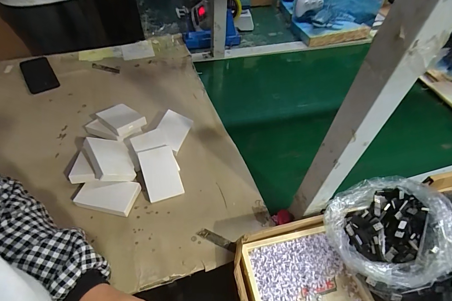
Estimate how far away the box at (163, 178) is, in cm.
56.4
